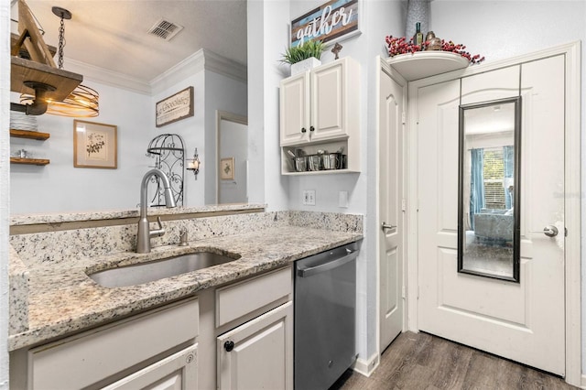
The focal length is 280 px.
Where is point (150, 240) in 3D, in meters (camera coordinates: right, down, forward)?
(-0.72, 0.23, 1.44)

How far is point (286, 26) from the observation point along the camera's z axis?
222cm

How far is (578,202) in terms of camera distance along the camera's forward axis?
67.5 inches

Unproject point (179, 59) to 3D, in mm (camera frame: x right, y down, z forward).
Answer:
(-1429, -1706, 3600)

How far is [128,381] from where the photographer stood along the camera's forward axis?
80 centimetres

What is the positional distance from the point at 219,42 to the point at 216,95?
23.9 inches

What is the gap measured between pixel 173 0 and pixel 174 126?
1709mm

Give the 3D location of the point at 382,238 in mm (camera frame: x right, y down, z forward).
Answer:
(619, 302, 1977)

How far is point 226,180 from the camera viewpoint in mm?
3676

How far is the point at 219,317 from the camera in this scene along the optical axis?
3.41ft

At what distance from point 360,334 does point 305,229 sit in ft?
2.56

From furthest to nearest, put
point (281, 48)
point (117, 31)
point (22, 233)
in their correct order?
point (117, 31) > point (281, 48) > point (22, 233)

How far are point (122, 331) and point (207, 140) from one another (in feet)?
9.49

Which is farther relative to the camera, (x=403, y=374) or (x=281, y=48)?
(x=281, y=48)

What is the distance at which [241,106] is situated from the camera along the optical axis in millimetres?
3857

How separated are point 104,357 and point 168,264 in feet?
2.20

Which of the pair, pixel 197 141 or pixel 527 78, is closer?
pixel 527 78

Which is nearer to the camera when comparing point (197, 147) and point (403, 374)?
point (403, 374)

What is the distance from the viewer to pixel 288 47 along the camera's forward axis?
2248mm

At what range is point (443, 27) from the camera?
222 cm

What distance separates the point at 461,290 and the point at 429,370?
63cm

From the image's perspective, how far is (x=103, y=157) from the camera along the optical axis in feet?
12.5

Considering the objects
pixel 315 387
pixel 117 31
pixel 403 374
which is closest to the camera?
pixel 315 387
